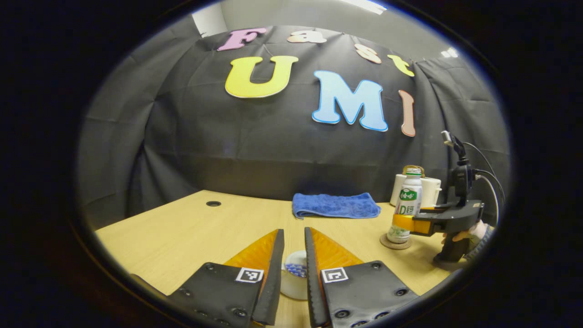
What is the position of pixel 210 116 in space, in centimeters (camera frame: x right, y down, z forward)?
(-38.0, -27.2, 56.1)

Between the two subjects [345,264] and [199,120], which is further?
[199,120]

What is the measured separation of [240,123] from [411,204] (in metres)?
0.683

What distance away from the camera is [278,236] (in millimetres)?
123

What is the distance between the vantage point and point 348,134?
1.989ft

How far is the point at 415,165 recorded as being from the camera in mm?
604

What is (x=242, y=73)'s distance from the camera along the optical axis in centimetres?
56.2

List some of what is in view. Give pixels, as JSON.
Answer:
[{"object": "teapot", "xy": [295, 275]}]

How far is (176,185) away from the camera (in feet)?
1.902

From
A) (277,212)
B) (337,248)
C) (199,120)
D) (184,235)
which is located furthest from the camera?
(199,120)

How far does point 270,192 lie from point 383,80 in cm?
92.0

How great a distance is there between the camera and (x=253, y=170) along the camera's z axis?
0.614 m

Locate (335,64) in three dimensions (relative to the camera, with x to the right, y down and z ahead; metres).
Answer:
(0.233, -0.642, 0.574)

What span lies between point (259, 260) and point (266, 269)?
0.039 feet

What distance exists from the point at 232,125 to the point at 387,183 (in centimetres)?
81.7

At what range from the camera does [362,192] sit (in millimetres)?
655

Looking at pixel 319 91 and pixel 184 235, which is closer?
pixel 184 235

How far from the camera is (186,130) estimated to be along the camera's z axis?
1.799ft
